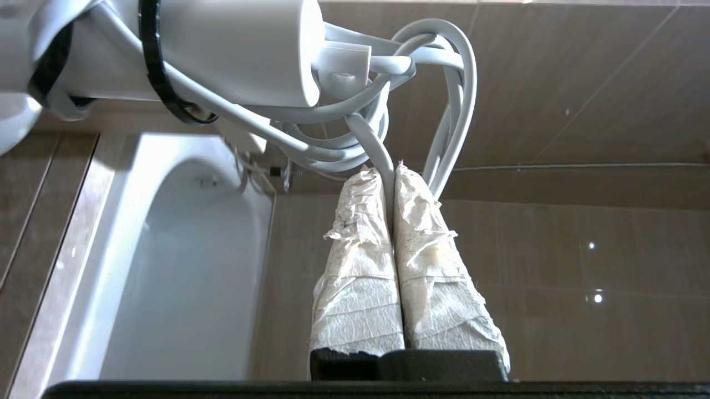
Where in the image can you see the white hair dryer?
(221,50)

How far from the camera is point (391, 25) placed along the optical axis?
23.63 inches

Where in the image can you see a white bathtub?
[183, 266]

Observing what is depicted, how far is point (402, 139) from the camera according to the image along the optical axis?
0.958m
